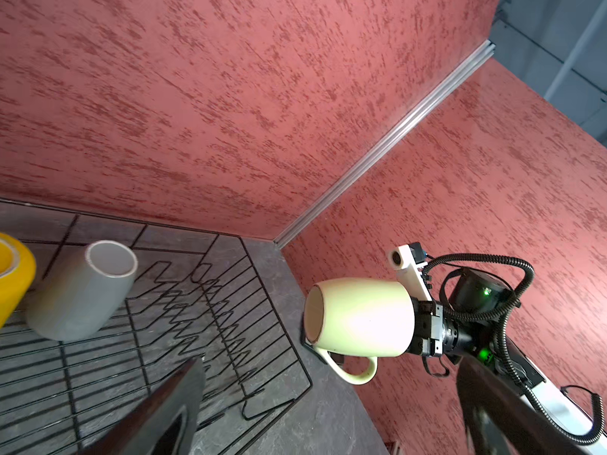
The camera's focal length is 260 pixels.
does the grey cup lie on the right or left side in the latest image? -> left
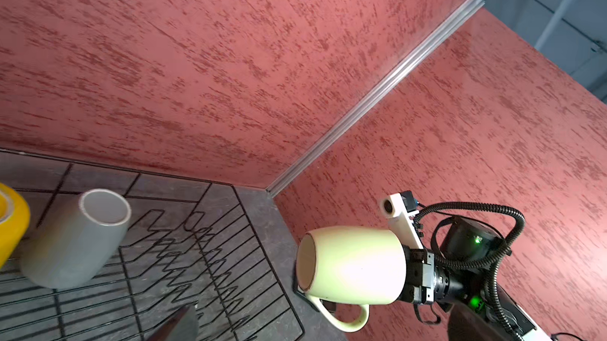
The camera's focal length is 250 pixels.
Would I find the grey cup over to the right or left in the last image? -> left
